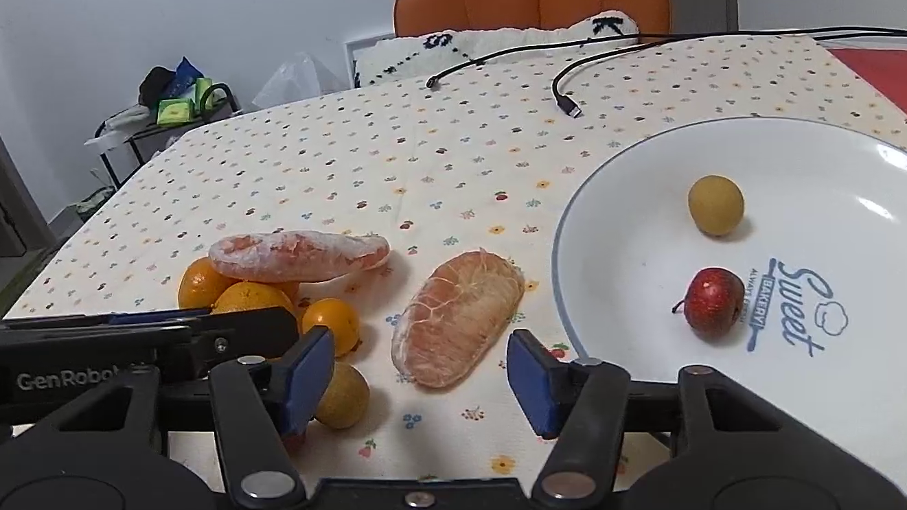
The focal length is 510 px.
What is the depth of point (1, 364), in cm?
8.5
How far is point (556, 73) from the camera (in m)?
0.436
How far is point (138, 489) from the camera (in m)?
0.049
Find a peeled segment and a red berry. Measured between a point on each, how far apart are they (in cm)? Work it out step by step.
Peeled segment: pixel (452, 320), depth ≈ 19.8 cm
Red berry: pixel (712, 302), depth ≈ 15.5 cm
Offset across the image ≈ 8.9 cm
Depth offset = 19.8 − 15.5 = 4.3 cm
Distance = √(offset across the image² + depth offset²) = √(8.9² + 4.3²) = 9.9 cm
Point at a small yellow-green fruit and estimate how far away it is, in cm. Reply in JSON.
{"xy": [715, 203], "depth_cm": 19.7}
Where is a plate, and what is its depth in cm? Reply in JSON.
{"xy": [845, 234], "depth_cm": 17.7}
